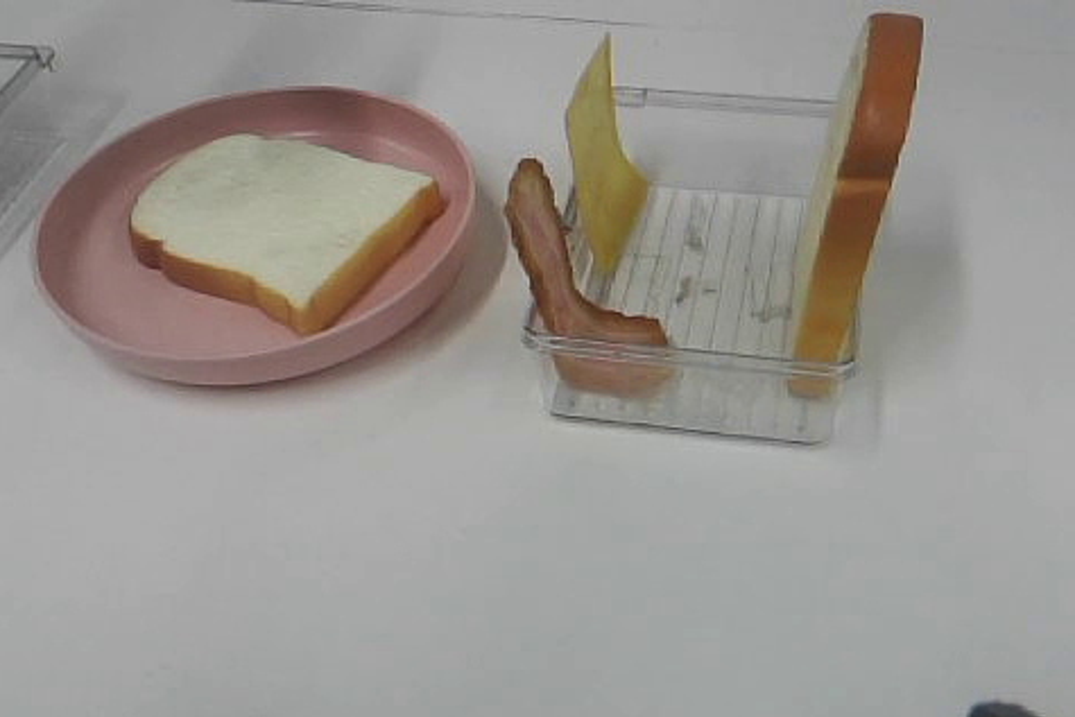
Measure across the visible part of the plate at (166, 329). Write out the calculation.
Real size: about 19.6 cm
Edge pixels: (37, 264), (471, 210)
Apparent size = sqrt((471 - 37)^2 + (264 - 210)^2) = 437 px
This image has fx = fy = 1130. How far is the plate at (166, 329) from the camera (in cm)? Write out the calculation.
Depth = focal length * real size / apparent size = 1130 * 19.6 / 437 = 50.7 cm
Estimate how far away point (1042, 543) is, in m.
0.433
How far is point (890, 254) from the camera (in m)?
0.547
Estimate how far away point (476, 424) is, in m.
0.483
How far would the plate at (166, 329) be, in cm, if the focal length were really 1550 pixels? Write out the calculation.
Depth = focal length * real size / apparent size = 1550 * 19.6 / 437 = 69.5 cm
